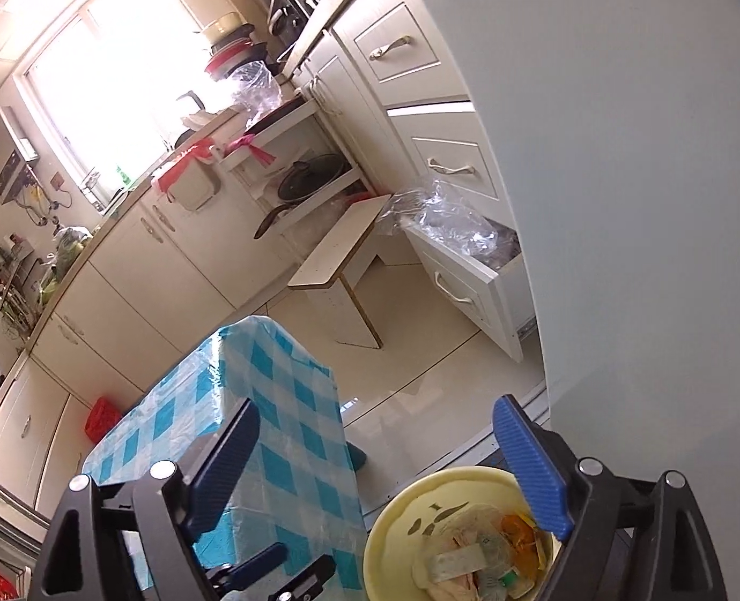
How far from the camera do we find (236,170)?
92.4 cm

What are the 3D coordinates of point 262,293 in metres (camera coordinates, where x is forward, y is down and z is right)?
(1.404, -0.034, -0.473)

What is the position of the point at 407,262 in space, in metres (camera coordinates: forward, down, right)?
(1.102, -0.129, 0.127)

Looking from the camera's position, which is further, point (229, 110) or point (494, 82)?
point (229, 110)

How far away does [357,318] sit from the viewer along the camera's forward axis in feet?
2.797

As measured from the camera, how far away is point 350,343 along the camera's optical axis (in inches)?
38.25

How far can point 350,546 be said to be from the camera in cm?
35.2

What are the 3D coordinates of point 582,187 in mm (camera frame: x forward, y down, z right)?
(122, -53, 97)

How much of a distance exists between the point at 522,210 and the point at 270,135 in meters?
0.929

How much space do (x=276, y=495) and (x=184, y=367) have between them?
0.269 meters

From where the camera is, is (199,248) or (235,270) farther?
(235,270)

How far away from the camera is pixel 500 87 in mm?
122

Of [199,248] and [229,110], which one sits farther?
[199,248]

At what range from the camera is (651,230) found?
0.097m

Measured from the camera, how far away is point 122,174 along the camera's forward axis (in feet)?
4.429

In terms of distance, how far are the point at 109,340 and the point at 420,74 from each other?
5.365ft

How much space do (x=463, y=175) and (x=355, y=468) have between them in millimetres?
627

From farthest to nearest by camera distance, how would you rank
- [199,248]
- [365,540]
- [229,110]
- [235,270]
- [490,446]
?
[235,270] > [199,248] > [229,110] > [490,446] > [365,540]

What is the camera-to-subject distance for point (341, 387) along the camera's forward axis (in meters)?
0.875

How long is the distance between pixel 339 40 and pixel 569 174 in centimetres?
61.0

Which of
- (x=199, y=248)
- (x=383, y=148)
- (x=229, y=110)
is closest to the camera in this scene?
(x=383, y=148)

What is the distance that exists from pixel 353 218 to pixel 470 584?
3.007 ft

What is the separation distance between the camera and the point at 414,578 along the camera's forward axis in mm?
322
